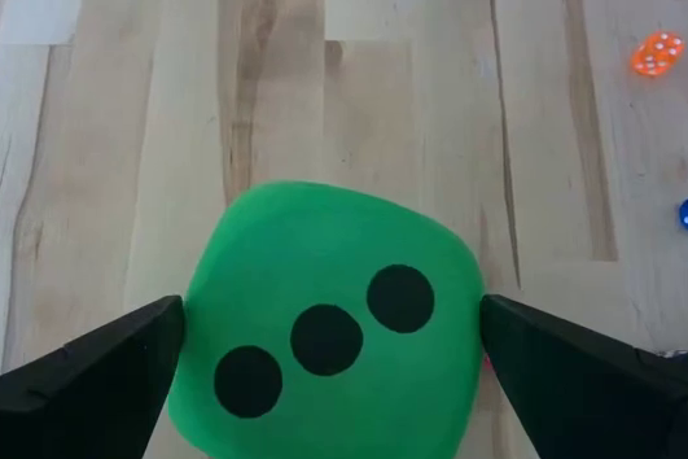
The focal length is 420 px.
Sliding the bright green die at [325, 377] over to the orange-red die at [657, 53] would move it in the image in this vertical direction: up.
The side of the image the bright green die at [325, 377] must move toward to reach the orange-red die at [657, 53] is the right.
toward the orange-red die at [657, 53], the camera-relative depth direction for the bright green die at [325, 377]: farther
